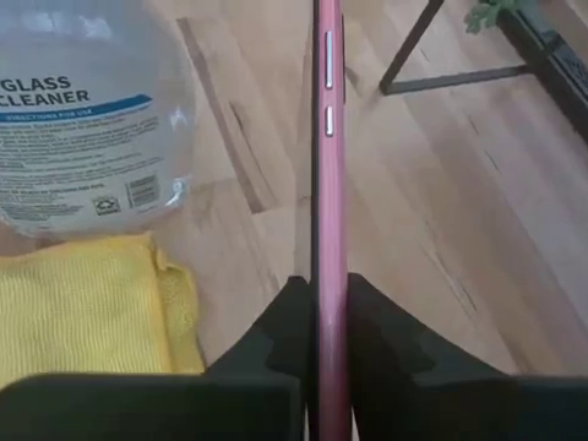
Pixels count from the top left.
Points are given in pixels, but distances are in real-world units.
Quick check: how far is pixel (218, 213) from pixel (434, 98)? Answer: Looks like 24 cm.
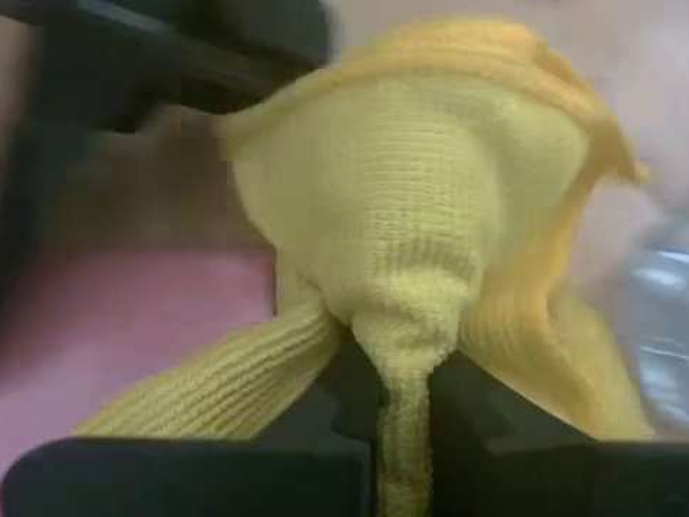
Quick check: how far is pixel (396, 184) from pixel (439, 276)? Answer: Looks like 2 cm.
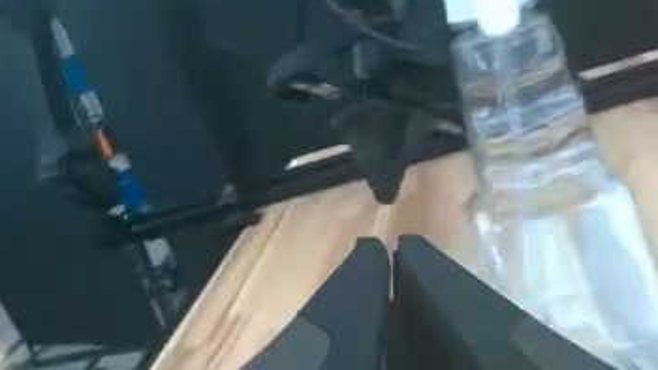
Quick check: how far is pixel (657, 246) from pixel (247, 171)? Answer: Looks like 52 cm.
